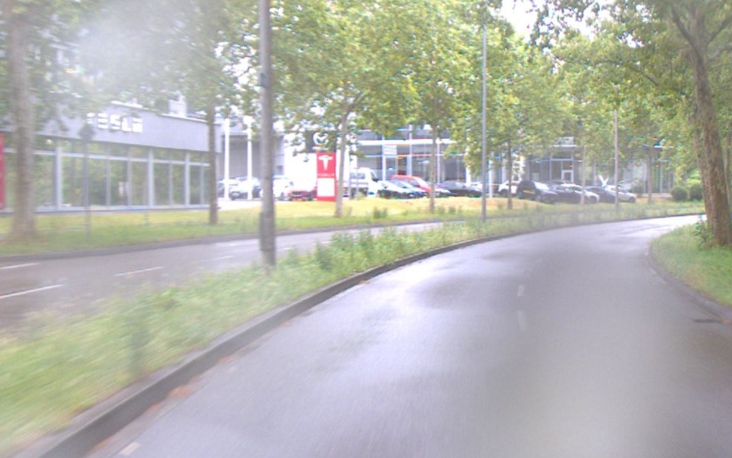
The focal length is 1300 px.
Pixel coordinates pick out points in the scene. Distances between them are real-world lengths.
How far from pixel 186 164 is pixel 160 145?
357 cm

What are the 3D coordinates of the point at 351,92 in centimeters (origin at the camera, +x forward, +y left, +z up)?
(6079, 68, 613)

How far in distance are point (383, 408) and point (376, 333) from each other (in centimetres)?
537

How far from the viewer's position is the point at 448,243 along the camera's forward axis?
3934 centimetres

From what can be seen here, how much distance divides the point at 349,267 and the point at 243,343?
10965mm

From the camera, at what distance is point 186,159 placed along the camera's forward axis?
69.9 m

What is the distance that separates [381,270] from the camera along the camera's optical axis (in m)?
26.7

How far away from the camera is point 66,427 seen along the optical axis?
747cm

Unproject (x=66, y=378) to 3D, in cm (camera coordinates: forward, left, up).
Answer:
(877, 200, -95)

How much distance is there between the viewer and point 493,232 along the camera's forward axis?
1945 inches

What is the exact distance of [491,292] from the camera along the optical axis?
21.6m

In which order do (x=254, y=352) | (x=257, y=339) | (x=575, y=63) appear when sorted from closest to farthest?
1. (x=254, y=352)
2. (x=257, y=339)
3. (x=575, y=63)

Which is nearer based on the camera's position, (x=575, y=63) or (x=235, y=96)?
(x=575, y=63)

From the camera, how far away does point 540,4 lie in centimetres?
3858

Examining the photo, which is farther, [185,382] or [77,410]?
[185,382]

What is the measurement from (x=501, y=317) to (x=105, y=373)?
8.83 metres

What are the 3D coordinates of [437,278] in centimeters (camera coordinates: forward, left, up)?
(2479, -136, -89)

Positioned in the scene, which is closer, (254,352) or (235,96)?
(254,352)

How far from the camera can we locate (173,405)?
926 centimetres

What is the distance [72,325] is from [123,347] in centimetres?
125

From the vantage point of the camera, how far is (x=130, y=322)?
11951mm

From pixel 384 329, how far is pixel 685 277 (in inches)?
432

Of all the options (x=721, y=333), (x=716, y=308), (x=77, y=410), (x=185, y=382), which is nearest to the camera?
(x=77, y=410)
